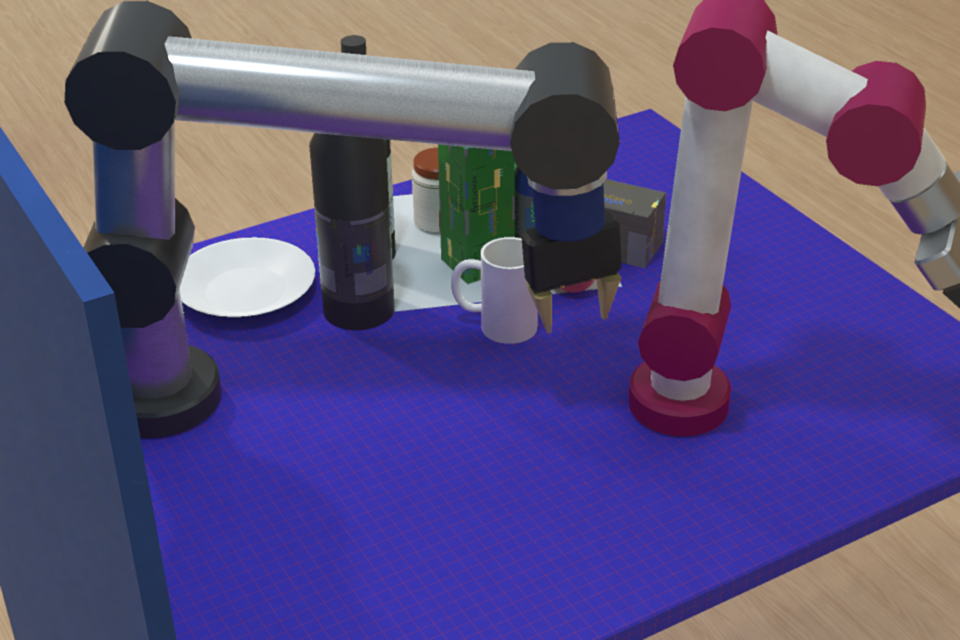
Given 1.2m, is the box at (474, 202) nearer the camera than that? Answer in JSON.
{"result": false}
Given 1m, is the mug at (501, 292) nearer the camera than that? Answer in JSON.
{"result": false}
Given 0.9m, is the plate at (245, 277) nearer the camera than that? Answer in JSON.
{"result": false}
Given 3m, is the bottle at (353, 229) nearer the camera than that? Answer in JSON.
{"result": true}
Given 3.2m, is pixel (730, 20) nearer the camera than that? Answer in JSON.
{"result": true}
